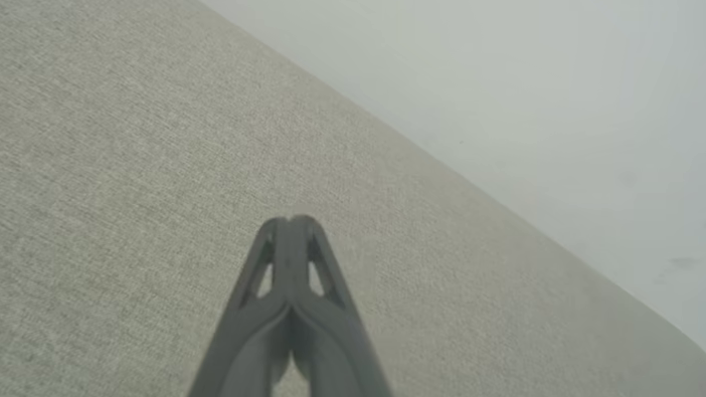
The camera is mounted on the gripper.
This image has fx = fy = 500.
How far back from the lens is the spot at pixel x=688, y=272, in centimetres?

About 84.9 centimetres.

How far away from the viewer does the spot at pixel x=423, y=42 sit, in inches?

Estimated at 24.6 inches.

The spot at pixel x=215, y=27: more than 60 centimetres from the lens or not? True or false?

False

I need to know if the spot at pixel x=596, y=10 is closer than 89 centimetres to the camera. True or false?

True

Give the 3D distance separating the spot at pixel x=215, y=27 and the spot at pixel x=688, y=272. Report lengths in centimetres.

Close to 85.1 centimetres.

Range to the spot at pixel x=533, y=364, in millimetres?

Maybe 334 millimetres.

